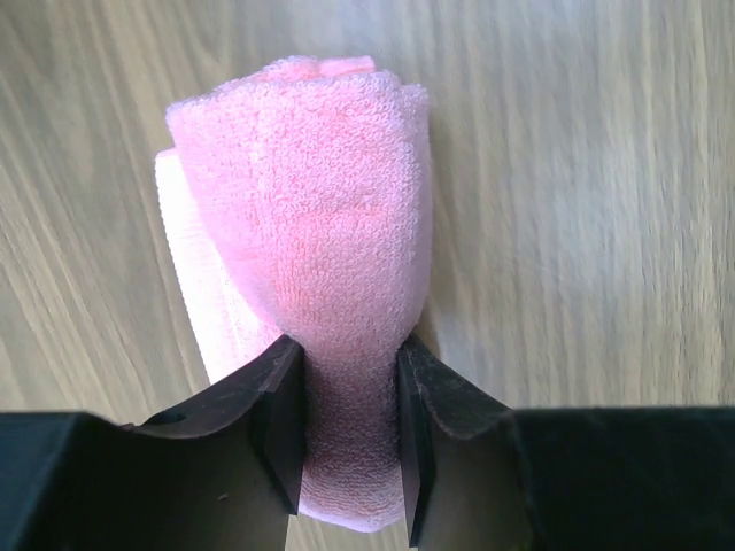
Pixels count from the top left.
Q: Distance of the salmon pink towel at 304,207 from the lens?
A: 4.4 in
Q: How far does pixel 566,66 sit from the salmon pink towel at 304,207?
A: 3.7 in
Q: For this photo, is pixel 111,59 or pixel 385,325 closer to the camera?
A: pixel 385,325
